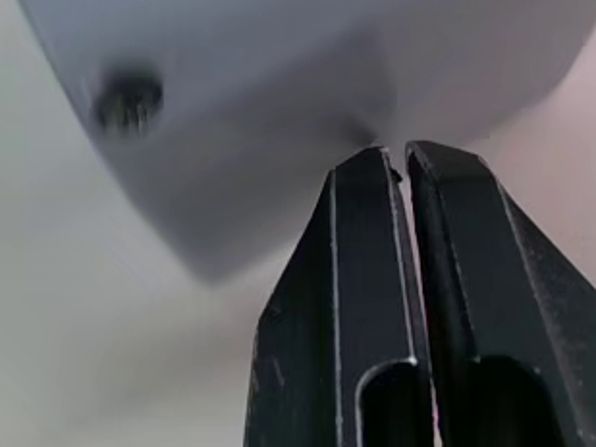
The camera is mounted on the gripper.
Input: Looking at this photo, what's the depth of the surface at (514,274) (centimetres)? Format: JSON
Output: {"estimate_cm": 7.2}
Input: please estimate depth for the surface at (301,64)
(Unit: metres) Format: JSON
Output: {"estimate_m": 0.073}
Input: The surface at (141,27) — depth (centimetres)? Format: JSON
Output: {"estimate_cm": 7.1}
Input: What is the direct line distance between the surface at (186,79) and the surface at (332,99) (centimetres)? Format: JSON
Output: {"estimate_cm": 1.7}
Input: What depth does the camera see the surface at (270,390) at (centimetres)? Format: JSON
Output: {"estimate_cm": 6.7}
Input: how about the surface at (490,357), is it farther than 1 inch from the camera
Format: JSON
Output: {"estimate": true}
